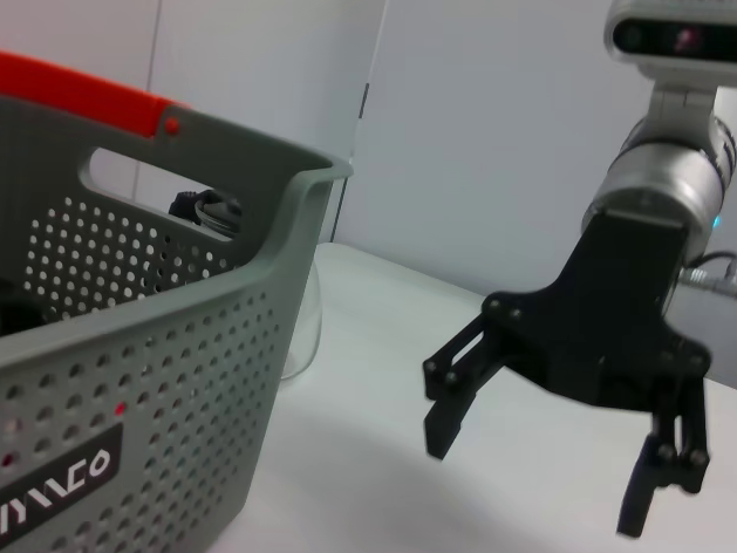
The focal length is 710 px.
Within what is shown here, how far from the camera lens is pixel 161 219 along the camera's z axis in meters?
0.402

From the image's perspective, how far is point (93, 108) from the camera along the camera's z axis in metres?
0.404

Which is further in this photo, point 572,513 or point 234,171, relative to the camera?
point 572,513

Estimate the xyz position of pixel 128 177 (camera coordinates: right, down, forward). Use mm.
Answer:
(-189, -78, 565)

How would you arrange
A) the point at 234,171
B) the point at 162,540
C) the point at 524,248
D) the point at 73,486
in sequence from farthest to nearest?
the point at 524,248 → the point at 234,171 → the point at 162,540 → the point at 73,486

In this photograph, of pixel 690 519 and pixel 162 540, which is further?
pixel 690 519

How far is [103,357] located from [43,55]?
316 millimetres

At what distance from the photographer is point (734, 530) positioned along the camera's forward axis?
1.608 ft

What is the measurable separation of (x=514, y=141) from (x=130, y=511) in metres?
0.675

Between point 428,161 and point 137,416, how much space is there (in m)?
0.675

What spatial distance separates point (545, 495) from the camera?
1.552ft

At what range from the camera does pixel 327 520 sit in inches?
15.37

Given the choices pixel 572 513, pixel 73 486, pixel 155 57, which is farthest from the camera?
pixel 155 57

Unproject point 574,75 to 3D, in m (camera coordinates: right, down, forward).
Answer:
(0.227, -0.221, 0.797)

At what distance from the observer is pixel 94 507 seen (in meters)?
0.234

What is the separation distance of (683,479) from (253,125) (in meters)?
0.499

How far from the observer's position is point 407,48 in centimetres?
85.0

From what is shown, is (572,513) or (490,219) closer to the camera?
(572,513)

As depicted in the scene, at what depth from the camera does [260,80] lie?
67.4 centimetres

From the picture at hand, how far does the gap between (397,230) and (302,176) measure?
62.1cm

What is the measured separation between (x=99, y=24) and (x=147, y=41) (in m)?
0.049

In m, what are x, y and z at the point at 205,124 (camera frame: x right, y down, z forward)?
(-0.086, -0.080, 0.380)

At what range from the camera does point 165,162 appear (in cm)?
39.3
